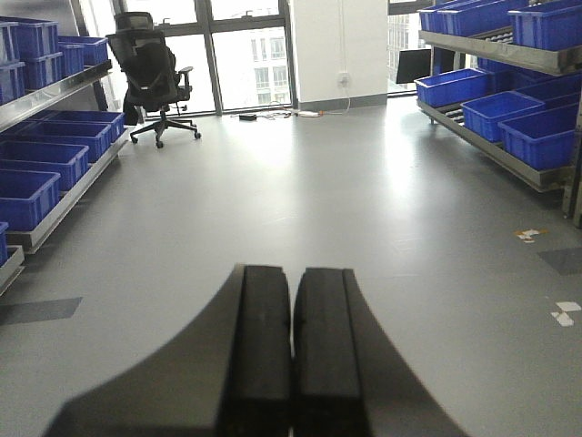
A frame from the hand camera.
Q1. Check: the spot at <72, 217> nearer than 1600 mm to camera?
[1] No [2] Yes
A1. 1

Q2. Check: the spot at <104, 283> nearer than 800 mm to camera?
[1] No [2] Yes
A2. 1

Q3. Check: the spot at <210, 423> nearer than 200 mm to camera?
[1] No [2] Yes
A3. 2

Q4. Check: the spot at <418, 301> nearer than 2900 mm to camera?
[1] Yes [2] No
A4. 1

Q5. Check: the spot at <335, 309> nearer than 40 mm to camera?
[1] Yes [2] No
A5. 2

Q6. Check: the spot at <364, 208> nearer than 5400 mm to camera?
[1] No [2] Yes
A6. 2

